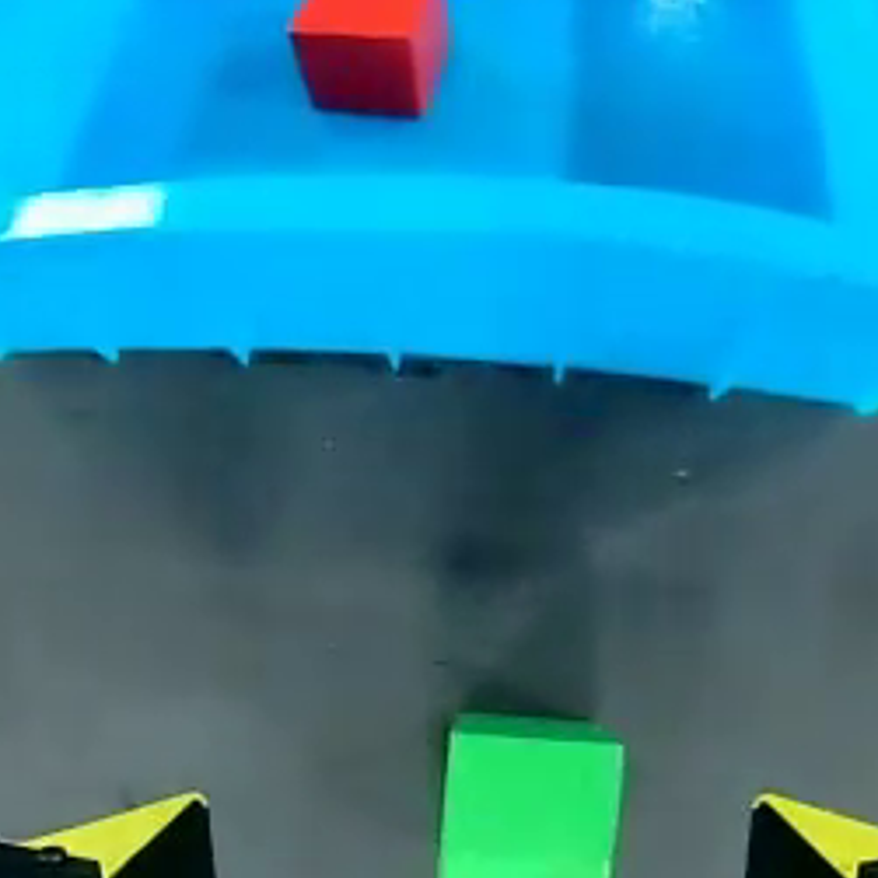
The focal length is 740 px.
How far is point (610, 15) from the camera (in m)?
0.164
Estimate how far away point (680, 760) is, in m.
0.147
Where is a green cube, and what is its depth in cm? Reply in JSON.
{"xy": [529, 806], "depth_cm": 11.8}
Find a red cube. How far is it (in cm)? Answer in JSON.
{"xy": [369, 29], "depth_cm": 12.9}
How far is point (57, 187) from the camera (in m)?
0.155
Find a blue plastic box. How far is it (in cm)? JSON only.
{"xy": [439, 299], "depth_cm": 11.9}
